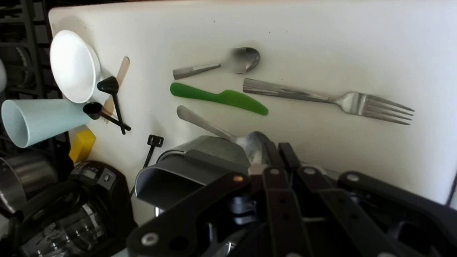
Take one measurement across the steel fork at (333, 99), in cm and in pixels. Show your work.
Real span ≈ 20.6 cm
Opposite edges: (243, 81), (413, 115)
Span in pixels = √((413 − 243)² + (115 − 81)²) = 173 px
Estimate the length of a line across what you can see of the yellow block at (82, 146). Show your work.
Real span ≈ 4.0 cm
Opposite edges: (73, 142), (90, 150)
Span in pixels = √((90 − 73)² + (150 − 142)²) = 19 px
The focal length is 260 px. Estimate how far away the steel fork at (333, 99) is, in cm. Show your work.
Distance = focal length × real span ÷ span in pixels = 260 × 20.6 ÷ 173 = 31.0 cm
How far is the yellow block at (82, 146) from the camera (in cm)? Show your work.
Distance = focal length × real span ÷ span in pixels = 260 × 4.0 ÷ 19 = 54.7 cm
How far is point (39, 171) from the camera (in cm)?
61.4
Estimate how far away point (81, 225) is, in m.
0.51
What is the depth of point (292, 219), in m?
0.09
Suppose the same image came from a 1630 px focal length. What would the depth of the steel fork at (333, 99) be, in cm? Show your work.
Distance = focal length × real span ÷ span in pixels = 1630 × 20.6 ÷ 173 = 194.1 cm
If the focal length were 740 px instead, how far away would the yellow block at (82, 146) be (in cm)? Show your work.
Distance = focal length × real span ÷ span in pixels = 740 × 4.0 ÷ 19 = 155.8 cm
